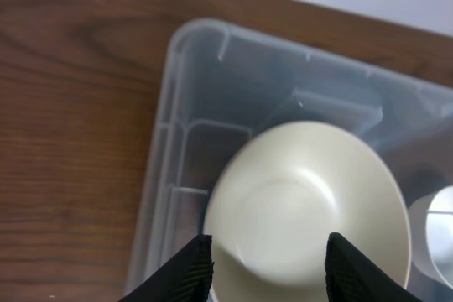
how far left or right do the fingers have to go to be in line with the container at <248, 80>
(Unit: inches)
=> Around 0.5 in to the left.
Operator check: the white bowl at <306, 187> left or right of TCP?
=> From what I can see, right.
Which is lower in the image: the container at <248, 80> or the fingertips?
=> The fingertips are lower in the image.
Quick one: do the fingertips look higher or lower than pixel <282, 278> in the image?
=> In the image, the fingertips appear higher than pixel <282, 278>.
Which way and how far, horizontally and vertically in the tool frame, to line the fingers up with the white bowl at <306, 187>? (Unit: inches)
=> Move 1.7 in to the right and 2.9 in down.
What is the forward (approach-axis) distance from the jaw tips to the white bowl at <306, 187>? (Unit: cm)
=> Around 15.0 cm forward.
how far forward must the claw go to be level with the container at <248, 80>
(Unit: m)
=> Around 0.159 m to go.
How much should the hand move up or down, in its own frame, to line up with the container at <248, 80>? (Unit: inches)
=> The gripper's vertical error to the container at <248, 80>, expressed in its own frame, is 1.0 in up.
